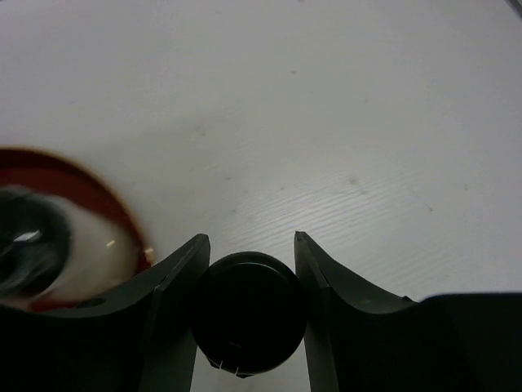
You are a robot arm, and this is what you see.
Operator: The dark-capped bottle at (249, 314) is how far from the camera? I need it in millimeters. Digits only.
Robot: 100
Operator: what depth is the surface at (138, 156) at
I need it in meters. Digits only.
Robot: 0.288
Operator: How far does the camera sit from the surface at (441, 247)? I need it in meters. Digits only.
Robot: 0.257
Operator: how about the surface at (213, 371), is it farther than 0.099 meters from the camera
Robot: yes
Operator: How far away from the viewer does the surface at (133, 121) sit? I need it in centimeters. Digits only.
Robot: 29.9
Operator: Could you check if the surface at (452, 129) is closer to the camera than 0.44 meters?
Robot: yes
